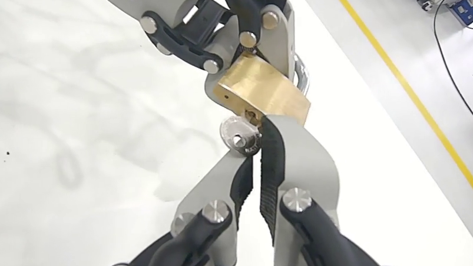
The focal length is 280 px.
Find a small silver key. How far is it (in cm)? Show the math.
Position in the image: (238, 135)
Edges: (220, 126), (259, 145)
Span in the image = sqrt((259 - 220)^2 + (145 - 126)^2) = 43 px
Actual span ≈ 1.8 cm
Distance from the camera = focal length * actual span / span in the image = 280 * 1.8 / 43 = 11.7 cm
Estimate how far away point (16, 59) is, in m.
0.221
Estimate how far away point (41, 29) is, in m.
0.239
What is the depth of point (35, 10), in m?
0.243
